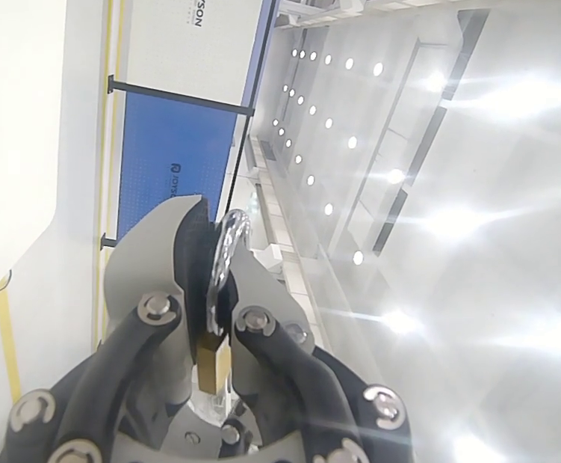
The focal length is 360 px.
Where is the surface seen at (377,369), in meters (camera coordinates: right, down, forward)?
(1.565, 2.234, 6.048)

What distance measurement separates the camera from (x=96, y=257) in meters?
3.124

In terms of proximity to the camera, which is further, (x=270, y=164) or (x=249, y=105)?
(x=270, y=164)

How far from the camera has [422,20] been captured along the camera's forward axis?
620.0 cm

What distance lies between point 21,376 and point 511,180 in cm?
522.8

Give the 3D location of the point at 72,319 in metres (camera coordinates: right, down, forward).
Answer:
(-1.680, 0.723, 2.657)

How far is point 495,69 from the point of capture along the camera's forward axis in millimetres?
4922

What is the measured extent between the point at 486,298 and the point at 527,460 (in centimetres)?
175.4

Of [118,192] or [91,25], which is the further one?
[118,192]

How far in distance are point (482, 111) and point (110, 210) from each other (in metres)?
4.818

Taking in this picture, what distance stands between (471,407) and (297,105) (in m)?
7.501

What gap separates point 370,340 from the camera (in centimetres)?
627.3

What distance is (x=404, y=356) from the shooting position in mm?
5641

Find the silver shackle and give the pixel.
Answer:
(230, 245)

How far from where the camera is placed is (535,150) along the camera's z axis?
4.349 metres

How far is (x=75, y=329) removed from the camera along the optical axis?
2760 mm

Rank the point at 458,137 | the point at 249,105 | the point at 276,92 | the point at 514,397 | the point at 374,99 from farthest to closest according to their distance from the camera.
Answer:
the point at 276,92
the point at 374,99
the point at 458,137
the point at 514,397
the point at 249,105

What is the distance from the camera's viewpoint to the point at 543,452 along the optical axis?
151.12 inches
